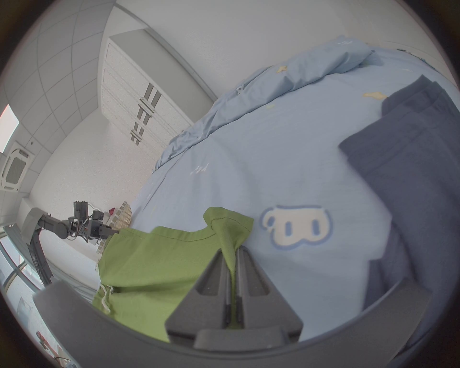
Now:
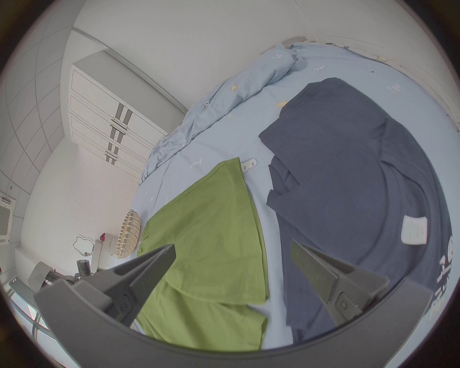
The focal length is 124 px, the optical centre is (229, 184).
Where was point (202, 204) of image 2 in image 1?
[168, 267]
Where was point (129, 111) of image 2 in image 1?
[157, 93]
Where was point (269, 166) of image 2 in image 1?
[373, 270]
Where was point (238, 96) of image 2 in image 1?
[286, 80]
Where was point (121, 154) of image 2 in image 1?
[145, 136]
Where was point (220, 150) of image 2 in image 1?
[239, 158]
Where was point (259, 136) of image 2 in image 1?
[342, 146]
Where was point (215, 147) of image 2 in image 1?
[233, 151]
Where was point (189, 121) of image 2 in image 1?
[213, 110]
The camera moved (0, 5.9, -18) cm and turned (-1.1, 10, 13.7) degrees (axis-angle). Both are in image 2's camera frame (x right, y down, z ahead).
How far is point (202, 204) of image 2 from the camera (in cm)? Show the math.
Match in image 1: (168, 267)
Lens distortion: too large to triangulate
Depth ≈ 28.6 cm
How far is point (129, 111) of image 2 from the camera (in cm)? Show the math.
Match in image 1: (157, 93)
Lens distortion: too large to triangulate
Depth ≈ 95.1 cm
